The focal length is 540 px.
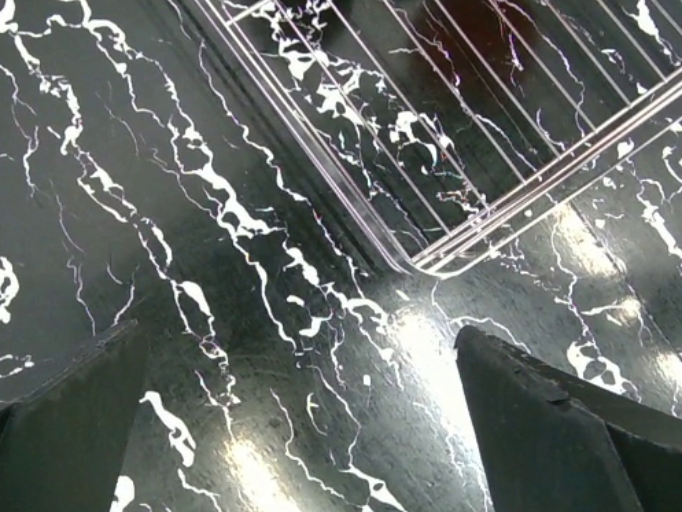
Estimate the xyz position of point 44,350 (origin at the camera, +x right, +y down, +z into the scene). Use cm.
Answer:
(-19.0, 6.1, 32.9)

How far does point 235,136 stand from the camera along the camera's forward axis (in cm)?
36.1

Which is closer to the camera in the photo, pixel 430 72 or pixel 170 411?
pixel 170 411

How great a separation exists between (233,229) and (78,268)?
10.4 centimetres

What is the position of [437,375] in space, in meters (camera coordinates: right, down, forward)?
(0.061, 0.077, 0.346)

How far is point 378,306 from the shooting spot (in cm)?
35.0

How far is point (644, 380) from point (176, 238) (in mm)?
320

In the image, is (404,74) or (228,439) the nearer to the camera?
(228,439)

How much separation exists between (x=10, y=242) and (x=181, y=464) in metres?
0.183

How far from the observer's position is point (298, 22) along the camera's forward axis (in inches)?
14.84

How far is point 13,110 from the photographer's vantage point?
1.156 ft

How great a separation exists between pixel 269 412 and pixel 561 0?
0.352 metres

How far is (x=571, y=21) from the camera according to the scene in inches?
15.42

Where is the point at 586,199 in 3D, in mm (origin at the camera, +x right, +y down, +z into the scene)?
(166, -38, 372)

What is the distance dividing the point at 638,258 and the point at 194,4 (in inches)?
13.86

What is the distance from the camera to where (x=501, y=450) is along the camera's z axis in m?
0.120

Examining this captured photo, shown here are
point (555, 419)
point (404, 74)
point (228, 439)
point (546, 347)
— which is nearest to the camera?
point (555, 419)

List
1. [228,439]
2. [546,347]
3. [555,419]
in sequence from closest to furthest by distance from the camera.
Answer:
[555,419], [228,439], [546,347]

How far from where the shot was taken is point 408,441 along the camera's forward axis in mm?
338

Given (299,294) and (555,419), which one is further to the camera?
(299,294)

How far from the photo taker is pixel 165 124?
1.176 feet

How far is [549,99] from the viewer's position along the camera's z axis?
0.381 m

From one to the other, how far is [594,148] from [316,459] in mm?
280
